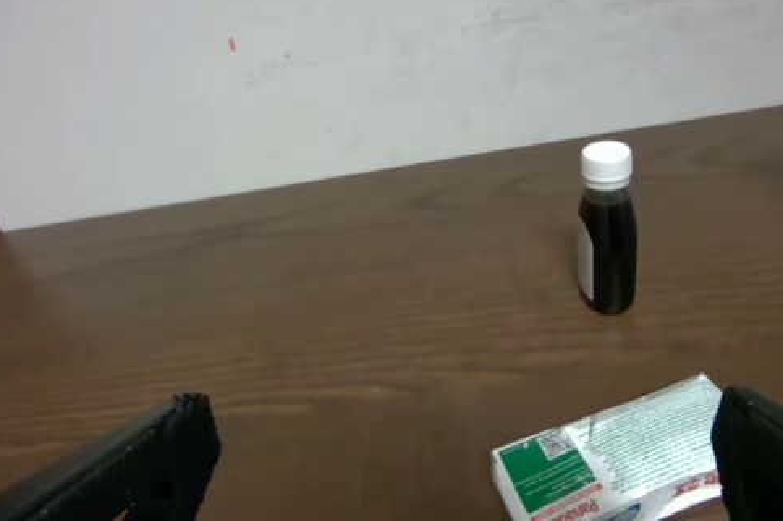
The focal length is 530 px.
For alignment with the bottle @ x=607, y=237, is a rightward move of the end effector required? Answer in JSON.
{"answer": true}
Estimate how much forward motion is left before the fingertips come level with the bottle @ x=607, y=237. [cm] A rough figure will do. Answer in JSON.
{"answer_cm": 22}
